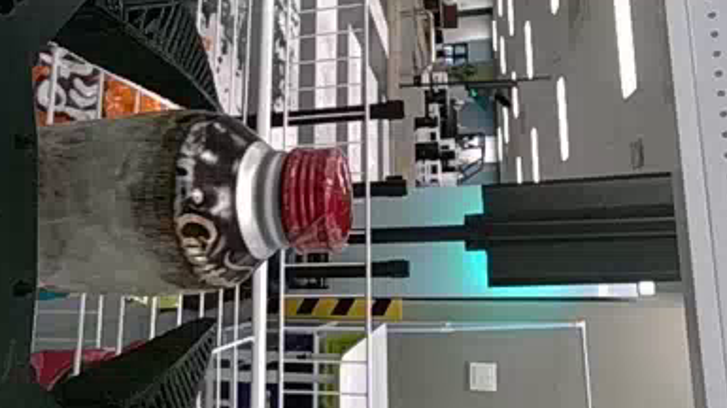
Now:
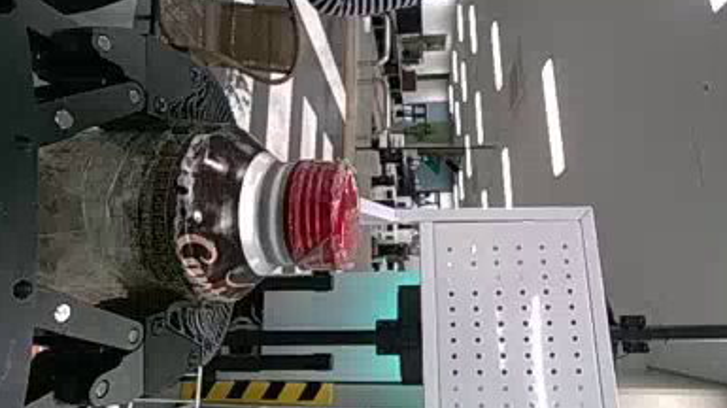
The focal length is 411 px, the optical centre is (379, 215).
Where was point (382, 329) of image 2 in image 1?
[469, 225]
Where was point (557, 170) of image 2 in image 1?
[627, 91]
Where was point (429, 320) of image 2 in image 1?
[679, 50]
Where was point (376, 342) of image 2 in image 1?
[464, 238]
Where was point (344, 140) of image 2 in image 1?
[388, 76]
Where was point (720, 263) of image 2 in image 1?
out of view
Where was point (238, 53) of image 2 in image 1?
out of view
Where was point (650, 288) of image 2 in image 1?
out of view
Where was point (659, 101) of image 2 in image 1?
out of view
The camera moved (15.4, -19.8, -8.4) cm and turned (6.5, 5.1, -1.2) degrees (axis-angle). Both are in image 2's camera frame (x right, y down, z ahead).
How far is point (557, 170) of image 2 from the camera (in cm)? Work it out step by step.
Same point in image 1: (627, 91)
Lens distortion: small
Without the rotation = (627, 91) rotated by (-6.5, -5.1, 1.2) degrees = (576, 149)
Shift in y = 149 − 170 = -21 px
Pixels from centre = 149 − 215 = -66 px
Depth = (focal length × move down − pixels from centre × move ahead) ÷ shift = (411 × (-19.8) − (-66) × (-8.4)) ÷ (-21) = (-8137.8 − 554.4) ÷ (-21) = -8692.2 ÷ (-21) = 413.9 cm
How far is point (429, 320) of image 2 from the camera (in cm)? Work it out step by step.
Same point in image 1: (679, 50)
Lens distortion: small
Without the rotation = (679, 50) rotated by (-6.5, -5.1, 1.2) degrees = (620, 115)
Shift in y = 115 − 320 = -205 px
Pixels from centre = 115 − 215 = -100 px
Depth = (focal length × move down − pixels from centre × move ahead) ÷ shift = (411 × (-19.8) − (-100) × (-8.4)) ÷ (-205) = (-8137.8 − 840) ÷ (-205) = -8977.8 ÷ (-205) = 43.8 cm
